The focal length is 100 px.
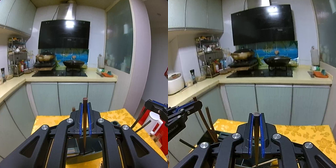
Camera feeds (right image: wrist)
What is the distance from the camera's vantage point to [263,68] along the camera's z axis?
4.703 feet

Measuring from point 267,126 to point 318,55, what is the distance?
1.375 m

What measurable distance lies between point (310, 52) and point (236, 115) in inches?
51.16

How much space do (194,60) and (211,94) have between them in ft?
1.951

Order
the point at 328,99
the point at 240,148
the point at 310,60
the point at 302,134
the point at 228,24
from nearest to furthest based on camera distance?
the point at 240,148 → the point at 302,134 → the point at 328,99 → the point at 310,60 → the point at 228,24

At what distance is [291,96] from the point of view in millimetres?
923

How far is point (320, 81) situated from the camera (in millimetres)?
777

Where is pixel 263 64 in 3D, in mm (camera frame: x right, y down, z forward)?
(176, -294, 1490)

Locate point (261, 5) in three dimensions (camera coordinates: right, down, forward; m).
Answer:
(0.109, -1.099, 1.108)

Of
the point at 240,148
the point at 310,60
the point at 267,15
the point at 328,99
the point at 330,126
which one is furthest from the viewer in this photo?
the point at 310,60

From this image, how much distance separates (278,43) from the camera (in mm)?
1315

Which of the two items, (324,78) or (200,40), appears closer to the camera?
(324,78)

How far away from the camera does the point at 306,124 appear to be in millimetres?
961

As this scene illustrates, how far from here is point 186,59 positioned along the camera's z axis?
1.090 m

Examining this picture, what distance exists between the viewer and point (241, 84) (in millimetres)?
1069

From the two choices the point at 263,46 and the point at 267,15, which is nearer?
the point at 267,15

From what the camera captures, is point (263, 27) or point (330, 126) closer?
point (330, 126)

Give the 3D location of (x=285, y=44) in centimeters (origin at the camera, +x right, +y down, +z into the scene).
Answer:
(44.8, -55.8, 128.7)

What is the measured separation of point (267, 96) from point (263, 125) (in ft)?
3.071

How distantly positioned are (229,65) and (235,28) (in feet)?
1.910

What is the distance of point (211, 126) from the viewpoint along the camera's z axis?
0.231 meters

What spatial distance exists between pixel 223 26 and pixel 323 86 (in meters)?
1.659

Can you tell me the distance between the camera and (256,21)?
1184mm
